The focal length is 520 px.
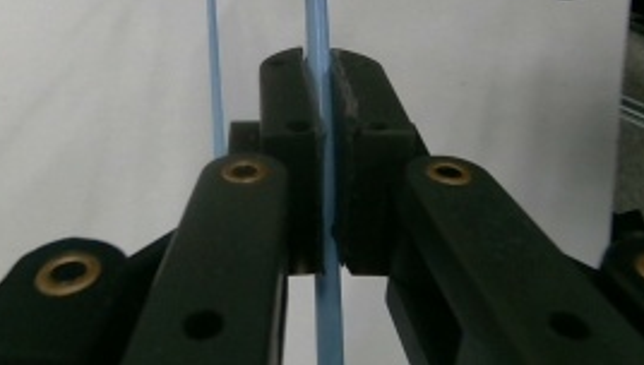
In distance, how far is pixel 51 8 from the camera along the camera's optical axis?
12.08 inches

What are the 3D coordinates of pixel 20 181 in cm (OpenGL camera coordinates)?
(-14.9, 0.0, -24.7)

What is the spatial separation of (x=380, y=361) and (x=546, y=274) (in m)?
0.20

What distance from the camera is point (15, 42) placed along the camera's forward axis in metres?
0.29

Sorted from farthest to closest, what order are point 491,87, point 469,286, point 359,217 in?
point 491,87 > point 359,217 > point 469,286

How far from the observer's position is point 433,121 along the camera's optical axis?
0.33 metres

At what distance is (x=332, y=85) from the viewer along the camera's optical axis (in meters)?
0.11

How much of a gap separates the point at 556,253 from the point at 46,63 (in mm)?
298

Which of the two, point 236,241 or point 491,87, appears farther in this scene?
point 491,87

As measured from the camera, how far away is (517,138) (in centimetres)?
33.4

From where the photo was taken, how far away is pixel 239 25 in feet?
1.09

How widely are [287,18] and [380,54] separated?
0.222ft

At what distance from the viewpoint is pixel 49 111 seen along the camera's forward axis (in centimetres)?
27.0

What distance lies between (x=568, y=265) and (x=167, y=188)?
22.7 centimetres

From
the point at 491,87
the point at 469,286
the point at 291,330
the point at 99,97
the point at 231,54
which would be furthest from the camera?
the point at 491,87

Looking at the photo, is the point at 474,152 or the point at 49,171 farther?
the point at 474,152

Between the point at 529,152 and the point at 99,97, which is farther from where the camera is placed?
the point at 529,152

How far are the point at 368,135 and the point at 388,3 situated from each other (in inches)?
12.50

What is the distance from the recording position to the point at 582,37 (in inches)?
15.83

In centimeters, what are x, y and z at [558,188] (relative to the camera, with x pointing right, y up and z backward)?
(14.0, -0.3, -32.0)

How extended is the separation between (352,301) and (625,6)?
359 mm

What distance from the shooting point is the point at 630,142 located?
4.897ft

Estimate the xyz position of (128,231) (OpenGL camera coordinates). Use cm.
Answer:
(-9.3, -2.4, -24.7)
